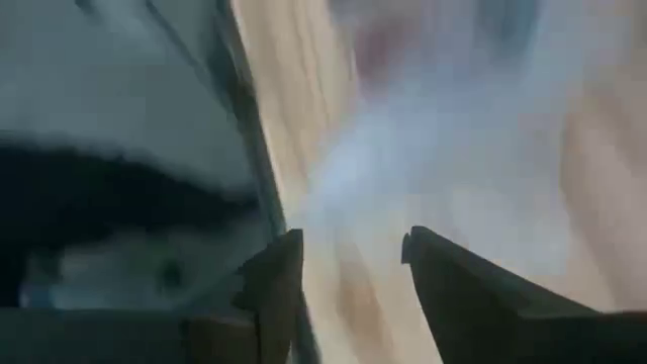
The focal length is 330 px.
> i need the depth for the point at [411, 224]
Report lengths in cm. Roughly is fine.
~28 cm
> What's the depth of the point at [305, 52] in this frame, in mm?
~347 mm
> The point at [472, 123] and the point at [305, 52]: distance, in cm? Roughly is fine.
~18 cm
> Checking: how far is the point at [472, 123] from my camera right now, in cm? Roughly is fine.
~30 cm
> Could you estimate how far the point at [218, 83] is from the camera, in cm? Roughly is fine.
~35 cm
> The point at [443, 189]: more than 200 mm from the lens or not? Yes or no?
yes
